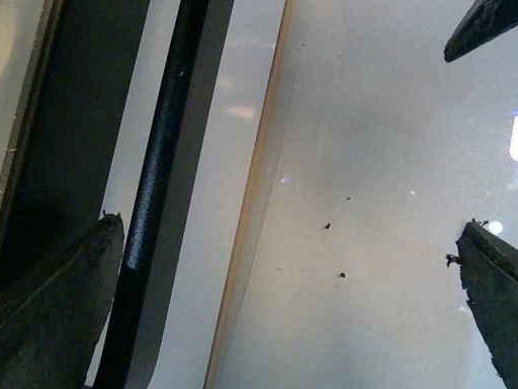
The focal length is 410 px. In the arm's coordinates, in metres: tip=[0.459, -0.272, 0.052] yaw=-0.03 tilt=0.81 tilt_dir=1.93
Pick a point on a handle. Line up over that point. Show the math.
Handle: pixel (166, 127)
Where the gripper would land: (351, 239)
Offset right in the image ≈ -0.019 m
Offset up in the image ≈ 0.021 m
Image right, in the arm's axes = (cos(yaw), sin(yaw)) = (cos(-0.03), sin(-0.03)) = (1.000, -0.030)
Image up, in the arm's axes = (-sin(yaw), cos(yaw)) = (0.030, 1.000)
Move = offset right × image right + offset up × image up = -0.019 × (1.000, -0.030) + 0.021 × (0.030, 1.000) = (-0.018, 0.022) m
Target = tip + move = (0.459, -0.272) + (-0.018, 0.022) = (0.441, -0.250) m
Distance to move = √((-0.018)² + 0.022²) = 0.028 m
Already lined up (within 0.02 m)? 0.028 ≥ 0.02, so no
